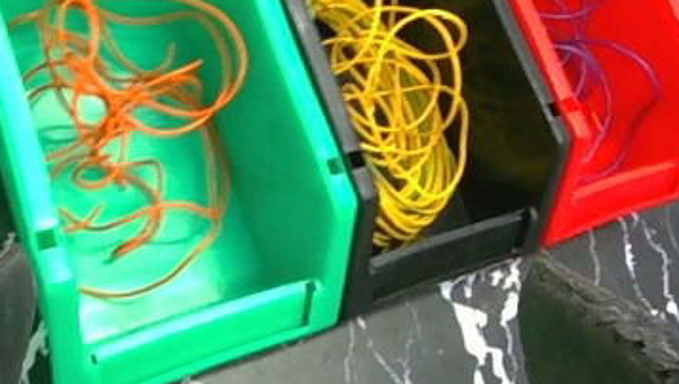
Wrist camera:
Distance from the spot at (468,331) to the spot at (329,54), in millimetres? Approximately 156 millimeters.
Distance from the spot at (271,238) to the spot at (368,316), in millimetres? Approximately 68 millimeters.
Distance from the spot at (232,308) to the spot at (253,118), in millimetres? Approximately 83 millimeters.
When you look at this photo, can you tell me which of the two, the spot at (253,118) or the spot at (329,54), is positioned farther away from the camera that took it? The spot at (329,54).
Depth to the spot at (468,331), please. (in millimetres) Approximately 419 millimeters.
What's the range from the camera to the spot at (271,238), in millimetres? Approximately 361 millimeters.
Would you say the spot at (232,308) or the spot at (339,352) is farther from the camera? The spot at (339,352).
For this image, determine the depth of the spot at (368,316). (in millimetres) Approximately 396 millimeters.
